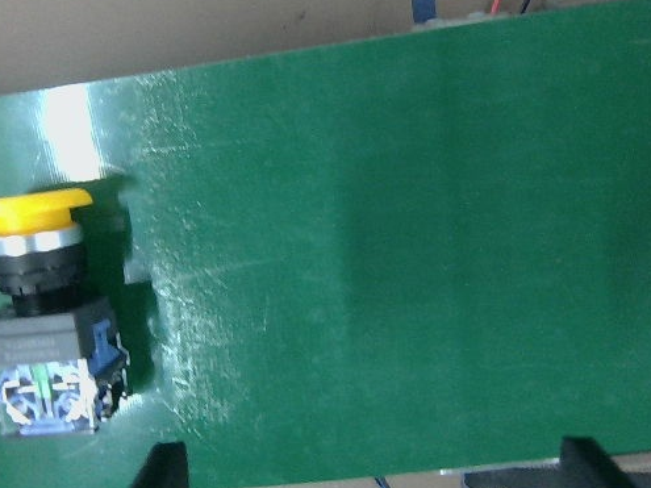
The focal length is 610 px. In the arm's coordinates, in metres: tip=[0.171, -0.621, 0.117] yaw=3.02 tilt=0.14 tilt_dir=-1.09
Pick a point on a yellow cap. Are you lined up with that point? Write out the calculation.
Yellow cap: pixel (28, 213)
Spot straight below the gripper: (371, 397)
Error right in the image ≈ -0.111 m
Error up in the image ≈ 0.066 m
Image right, in the arm's axes = (cos(yaw), sin(yaw)) = (cos(3.02), sin(3.02)) = (-0.993, 0.121)
Image up, in the arm's axes = (-sin(yaw), cos(yaw)) = (-0.121, -0.993)
Move = error right × image right + error up × image up = -0.111 × (-0.993, 0.121) + 0.066 × (-0.121, -0.993) = (0.102, -0.079) m
Target = tip + move = (0.171, -0.621) + (0.102, -0.079) = (0.273, -0.700) m
Length of the move = √(0.102² + (-0.079)²) = 0.129 m
Lined up (within 0.02 m)? 0.129 ≥ 0.02, so no
